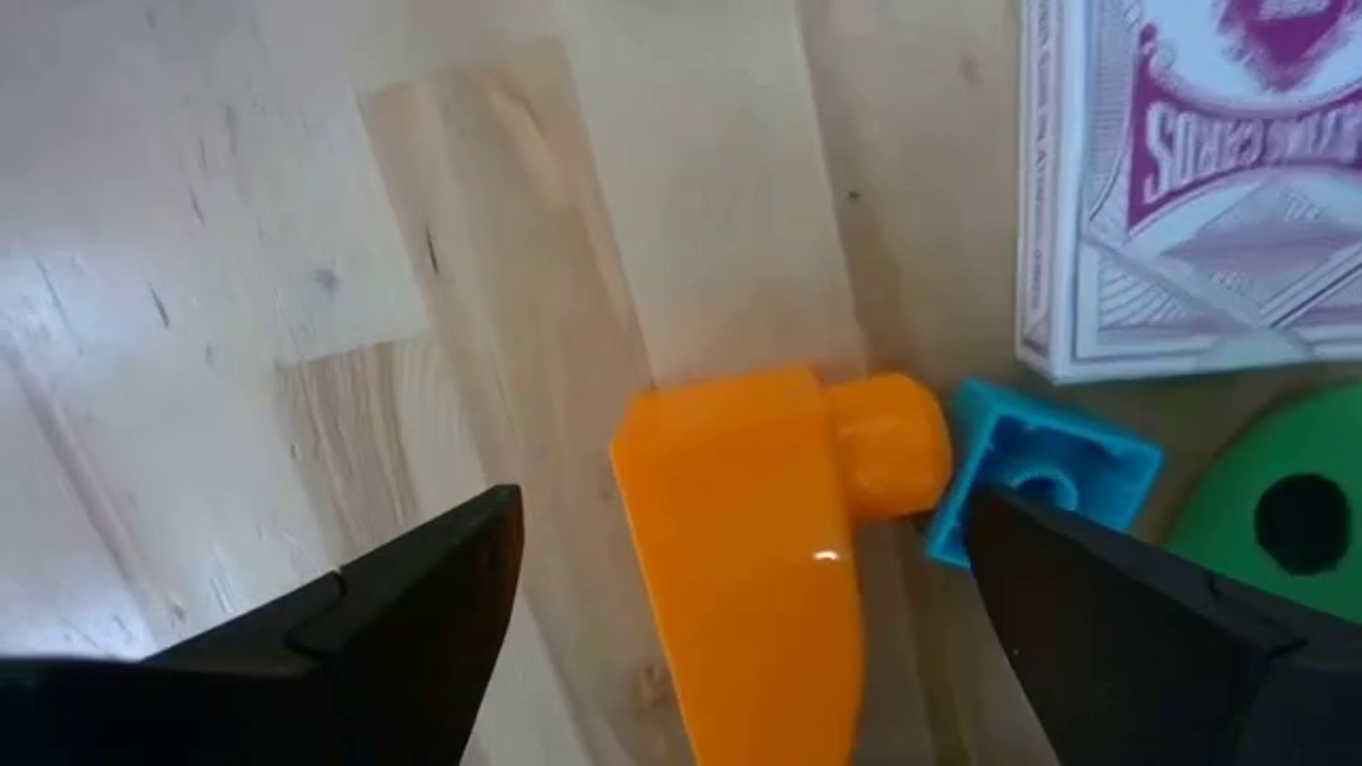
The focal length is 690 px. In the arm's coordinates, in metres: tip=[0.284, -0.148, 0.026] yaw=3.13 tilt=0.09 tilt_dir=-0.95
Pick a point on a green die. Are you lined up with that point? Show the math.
Green die: pixel (1288, 511)
Spot straight below the gripper: (749, 489)
Offset right in the picture ≈ 0.093 m
Offset up in the picture ≈ -0.005 m
Picture right, in the arm's axes = (cos(yaw), sin(yaw)) = (cos(3.13), sin(3.13)) = (-1.000, 0.012)
Picture up, in the arm's axes = (-sin(yaw), cos(yaw)) = (-0.012, -1.000)
Move = offset right * picture right + offset up * picture up = 0.093 * (-1.000, 0.012) + (-0.005) * (-0.012, -1.000) = (-0.093, 0.006) m
Target = tip + move = (0.284, -0.148) + (-0.093, 0.006) = (0.191, -0.142) m
Distance to move = sqrt((-0.093)^2 + 0.006^2) = 0.093 m
Lined up (within 0.02 m)? 0.093 >= 0.02, so no
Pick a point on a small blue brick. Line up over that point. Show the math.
Small blue brick: pixel (1043, 479)
Spot straight below the gripper: (749, 489)
Offset right in the picture ≈ 0.054 m
Offset up in the picture ≈ -0.001 m
Picture right, in the arm's axes = (cos(yaw), sin(yaw)) = (cos(3.13), sin(3.13)) = (-1.000, 0.012)
Picture up, in the arm's axes = (-sin(yaw), cos(yaw)) = (-0.012, -1.000)
Move = offset right * picture right + offset up * picture up = 0.054 * (-1.000, 0.012) + (-0.001) * (-0.012, -1.000) = (-0.054, 0.002) m
Target = tip + move = (0.284, -0.148) + (-0.054, 0.002) = (0.230, -0.146) m
Distance to move = sqrt((-0.054)^2 + 0.002^2) = 0.054 m
Already lined up (within 0.02 m)? 0.054 >= 0.02, so no
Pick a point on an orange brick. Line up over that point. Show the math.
Orange brick: pixel (745, 554)
Spot straight below the gripper: (749, 489)
Offset right in the picture ≈ -0.001 m
Offset up in the picture ≈ -0.012 m
Picture right, in the arm's axes = (cos(yaw), sin(yaw)) = (cos(3.13), sin(3.13)) = (-1.000, 0.012)
Picture up, in the arm's axes = (-sin(yaw), cos(yaw)) = (-0.012, -1.000)
Move = offset right * picture right + offset up * picture up = -0.001 * (-1.000, 0.012) + (-0.012) * (-0.012, -1.000) = (0.001, 0.012) m
Target = tip + move = (0.284, -0.148) + (0.001, 0.012) = (0.285, -0.136) m
Distance to move = sqrt(0.001^2 + 0.012^2) = 0.012 m
Already lined up (within 0.02 m)? 0.012 < 0.02, so yes
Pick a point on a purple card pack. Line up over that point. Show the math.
Purple card pack: pixel (1192, 192)
Spot straight below the gripper: (749, 489)
Offset right in the picture ≈ 0.071 m
Offset up in the picture ≈ 0.049 m
Picture right, in the arm's axes = (cos(yaw), sin(yaw)) = (cos(3.13), sin(3.13)) = (-1.000, 0.012)
Picture up, in the arm's axes = (-sin(yaw), cos(yaw)) = (-0.012, -1.000)
Move = offset right * picture right + offset up * picture up = 0.071 * (-1.000, 0.012) + 0.049 * (-0.012, -1.000) = (-0.072, -0.048) m
Target = tip + move = (0.284, -0.148) + (-0.072, -0.048) = (0.212, -0.196) m
Distance to move = sqrt((-0.072)^2 + (-0.048)^2) = 0.087 m
Already lined up (within 0.02 m)? 0.087 >= 0.02, so no
